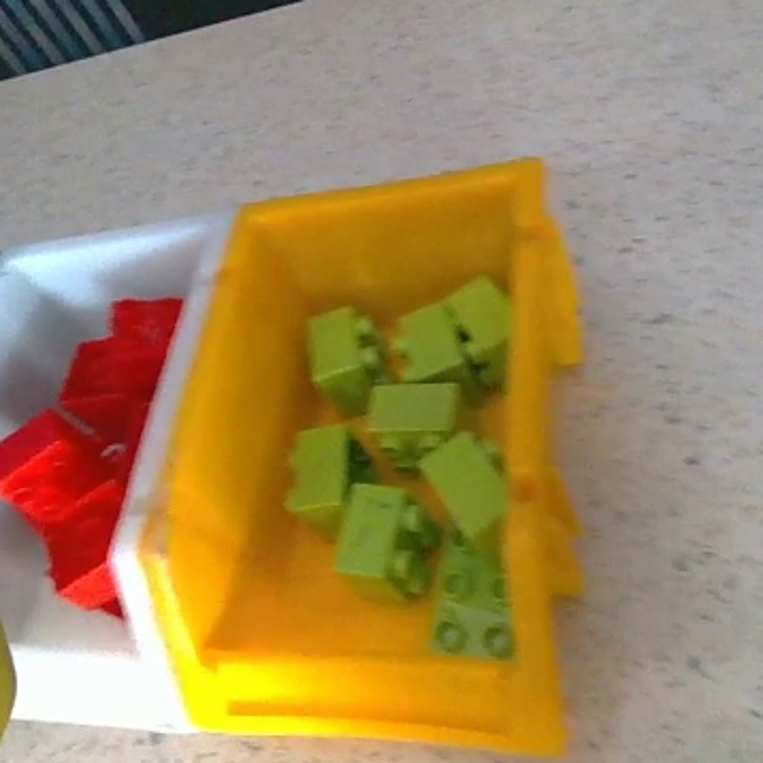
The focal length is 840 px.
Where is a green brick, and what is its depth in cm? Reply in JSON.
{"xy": [412, 418], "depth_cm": 29.4}
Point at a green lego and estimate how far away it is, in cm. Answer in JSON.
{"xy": [388, 536], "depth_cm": 27.2}
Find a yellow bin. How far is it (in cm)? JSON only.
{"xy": [288, 263], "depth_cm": 32.8}
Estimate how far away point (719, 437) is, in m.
0.289
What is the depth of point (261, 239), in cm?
31.4
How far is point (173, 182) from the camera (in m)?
0.485
